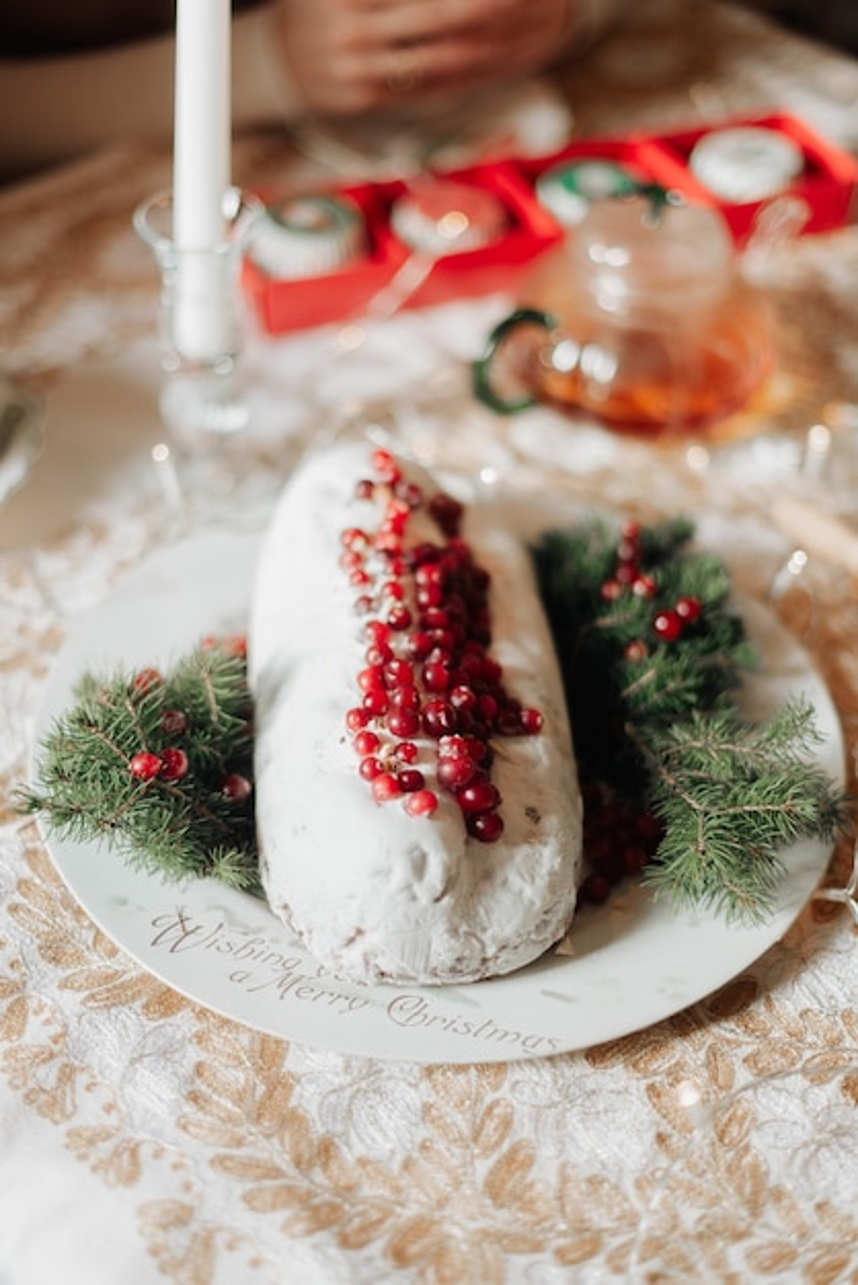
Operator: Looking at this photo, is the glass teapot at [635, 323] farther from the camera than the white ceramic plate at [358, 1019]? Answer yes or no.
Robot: Yes.
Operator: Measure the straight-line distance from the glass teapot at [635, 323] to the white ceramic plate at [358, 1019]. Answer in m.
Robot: 0.416 m.
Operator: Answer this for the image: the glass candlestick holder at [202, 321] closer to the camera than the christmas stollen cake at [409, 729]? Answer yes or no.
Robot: No.
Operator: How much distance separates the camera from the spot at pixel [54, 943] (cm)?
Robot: 79.0 cm.
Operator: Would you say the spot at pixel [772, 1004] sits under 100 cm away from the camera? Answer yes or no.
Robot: Yes.
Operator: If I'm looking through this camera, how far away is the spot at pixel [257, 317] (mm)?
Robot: 1104 mm.
